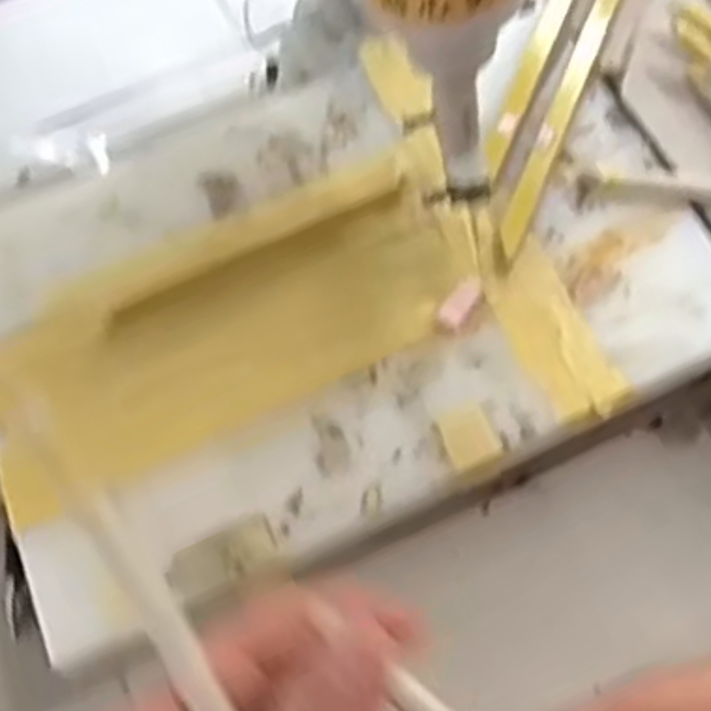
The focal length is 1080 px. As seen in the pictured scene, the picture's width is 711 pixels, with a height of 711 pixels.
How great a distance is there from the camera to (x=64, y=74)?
607 mm

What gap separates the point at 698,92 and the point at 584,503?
0.187 metres

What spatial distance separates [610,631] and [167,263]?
0.240m

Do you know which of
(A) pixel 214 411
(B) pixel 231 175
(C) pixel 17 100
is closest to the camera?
(A) pixel 214 411

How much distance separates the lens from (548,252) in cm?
44.1

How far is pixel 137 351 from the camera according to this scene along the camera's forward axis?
44.5 centimetres

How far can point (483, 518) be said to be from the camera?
0.468 metres

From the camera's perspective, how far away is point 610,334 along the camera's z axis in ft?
1.391

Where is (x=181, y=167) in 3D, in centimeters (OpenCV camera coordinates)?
(-7.7, -8.4, 48.5)

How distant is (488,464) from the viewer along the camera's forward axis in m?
0.415

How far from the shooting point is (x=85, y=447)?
425mm

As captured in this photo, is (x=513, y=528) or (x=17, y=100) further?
(x=17, y=100)

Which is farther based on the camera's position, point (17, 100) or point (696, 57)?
point (17, 100)

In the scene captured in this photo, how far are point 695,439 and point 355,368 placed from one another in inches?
6.14

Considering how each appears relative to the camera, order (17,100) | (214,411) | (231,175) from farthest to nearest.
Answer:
(17,100) > (231,175) > (214,411)

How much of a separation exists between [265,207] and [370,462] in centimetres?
12.6

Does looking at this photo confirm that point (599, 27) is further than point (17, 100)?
No

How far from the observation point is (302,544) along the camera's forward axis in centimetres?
41.0

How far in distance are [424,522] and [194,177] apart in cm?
18.2

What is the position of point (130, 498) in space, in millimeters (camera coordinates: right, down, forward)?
(-83, 53, 418)

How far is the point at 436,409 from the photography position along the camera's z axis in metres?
0.424

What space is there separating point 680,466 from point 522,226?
0.126 meters

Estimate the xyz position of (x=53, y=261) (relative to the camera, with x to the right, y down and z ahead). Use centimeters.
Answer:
(-12.8, -4.1, 47.4)
